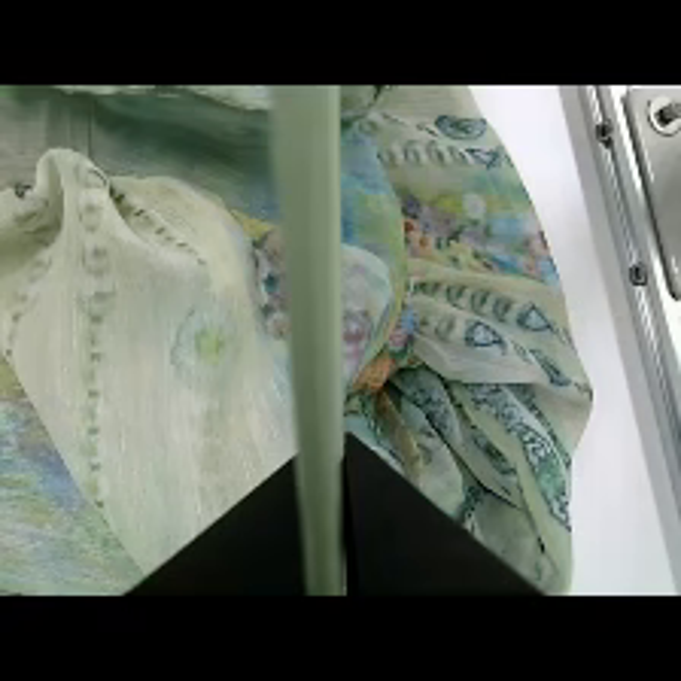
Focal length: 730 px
[request] Distance from camera to the spot at pixel (576, 518): does it exceed 7 inches?
[reply] yes
[request] 5 inches: is the spot at pixel (649, 512) farther than that from the camera?
[reply] yes
[request] From the spot at pixel (576, 518), how far is the spot at pixel (649, 512)?
[reply] 1.5 inches
[request] Can you tell how far the spot at pixel (609, 168) is from the camera?
[reply] 13.5 inches
[request] Work out how far the spot at pixel (591, 150) is from the camera's viewpoint.
[reply] 13.6 inches
[request] the spot at pixel (582, 256) further than 23 inches from cam
[reply] no
